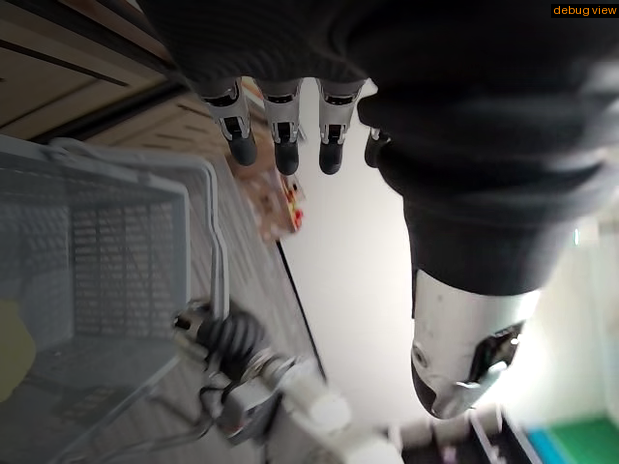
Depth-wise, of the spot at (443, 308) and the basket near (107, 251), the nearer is the spot at (443, 308).
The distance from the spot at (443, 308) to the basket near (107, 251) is 53.2 cm.
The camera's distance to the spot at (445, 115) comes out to 5.4 cm.
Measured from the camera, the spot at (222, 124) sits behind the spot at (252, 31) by 8.1 cm.
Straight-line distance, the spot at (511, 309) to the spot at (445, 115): 6.1 cm.
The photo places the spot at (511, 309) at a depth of 8.4 cm.
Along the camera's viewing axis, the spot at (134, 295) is 47.6 cm out.
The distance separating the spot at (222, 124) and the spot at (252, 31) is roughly 8.8 cm.
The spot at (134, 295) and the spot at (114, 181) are 20.5 cm apart.
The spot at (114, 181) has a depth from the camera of 35.9 cm.
